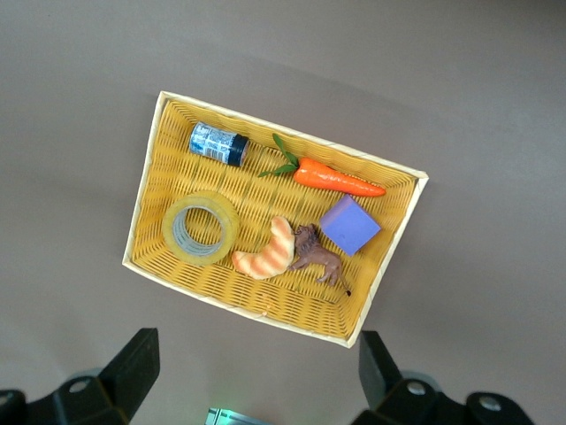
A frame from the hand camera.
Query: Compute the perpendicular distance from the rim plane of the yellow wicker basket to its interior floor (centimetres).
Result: approx. 6.5 cm
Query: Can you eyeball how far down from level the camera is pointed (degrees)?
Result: approx. 77 degrees
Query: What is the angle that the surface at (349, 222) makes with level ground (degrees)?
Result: approx. 2 degrees
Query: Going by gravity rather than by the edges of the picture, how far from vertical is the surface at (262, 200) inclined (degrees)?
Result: approx. 89 degrees
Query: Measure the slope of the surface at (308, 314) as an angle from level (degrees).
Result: approx. 62 degrees
